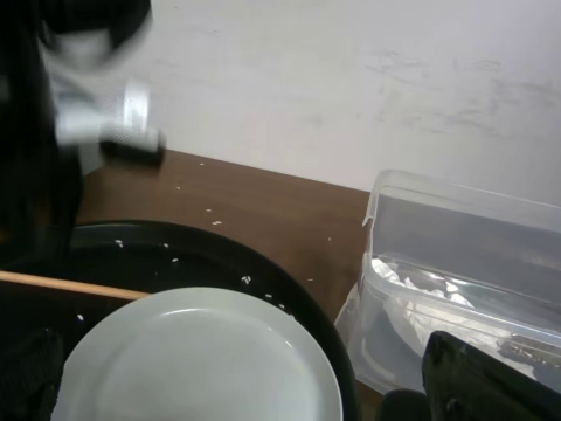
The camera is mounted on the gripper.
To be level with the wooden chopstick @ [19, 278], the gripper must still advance 21 centimetres.
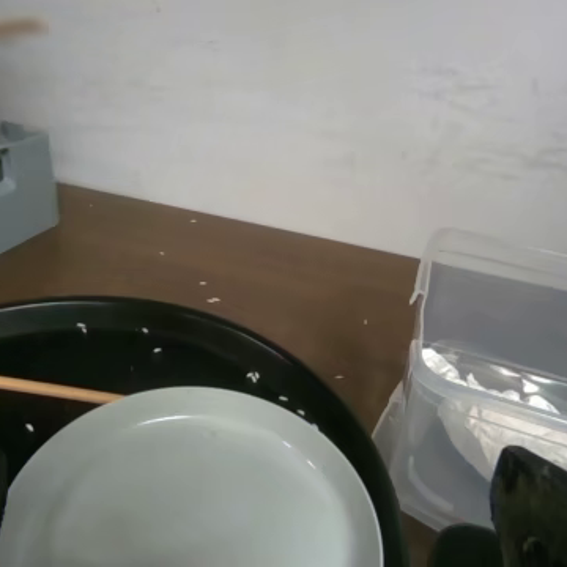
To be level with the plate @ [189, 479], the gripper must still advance 14 centimetres.
